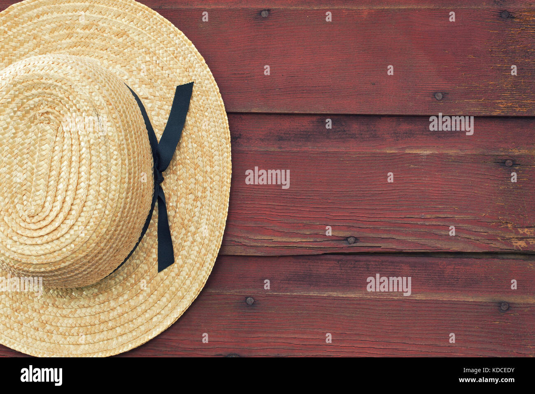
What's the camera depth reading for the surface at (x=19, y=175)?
About 45.2 centimeters from the camera.
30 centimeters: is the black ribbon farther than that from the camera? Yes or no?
yes
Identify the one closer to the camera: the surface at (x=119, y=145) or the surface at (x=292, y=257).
Should be the surface at (x=119, y=145).
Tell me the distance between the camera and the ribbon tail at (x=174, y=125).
Estimated at 51.2 centimeters.
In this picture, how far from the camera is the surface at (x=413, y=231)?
About 54.0 centimeters from the camera.
